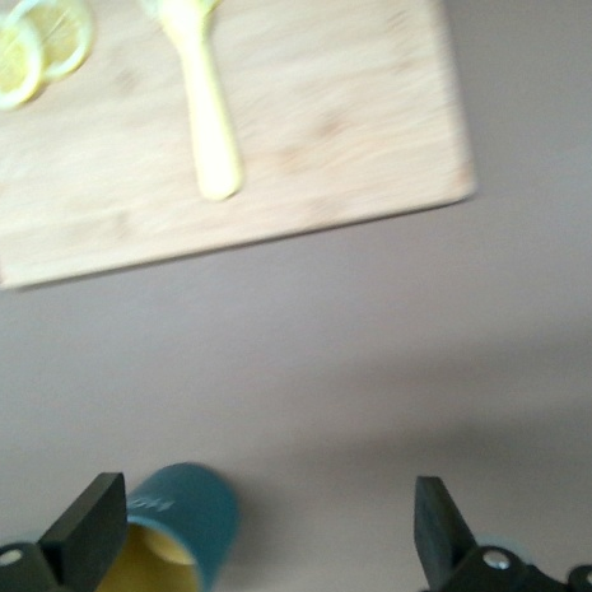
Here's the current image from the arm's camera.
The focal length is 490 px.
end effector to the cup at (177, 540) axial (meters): 0.093
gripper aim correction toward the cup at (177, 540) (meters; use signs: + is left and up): [+0.059, -0.078]
